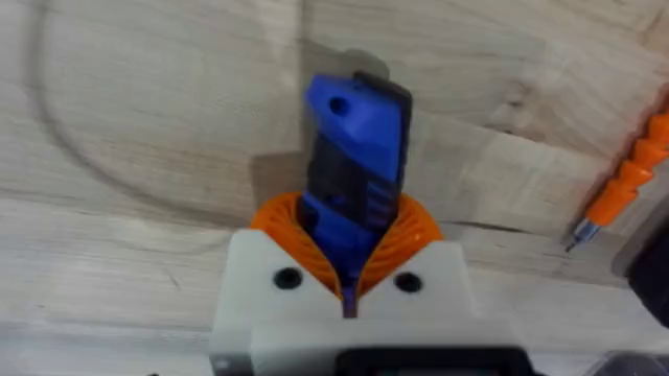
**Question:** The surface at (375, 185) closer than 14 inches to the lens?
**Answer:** yep

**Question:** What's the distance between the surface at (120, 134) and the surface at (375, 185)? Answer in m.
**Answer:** ~0.116 meters

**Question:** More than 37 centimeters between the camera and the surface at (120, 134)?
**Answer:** nope

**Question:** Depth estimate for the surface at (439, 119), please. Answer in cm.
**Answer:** ~18.9 centimeters

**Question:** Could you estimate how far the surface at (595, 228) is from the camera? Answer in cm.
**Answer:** ~23.4 centimeters

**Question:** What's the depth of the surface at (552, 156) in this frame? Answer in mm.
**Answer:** ~212 millimeters

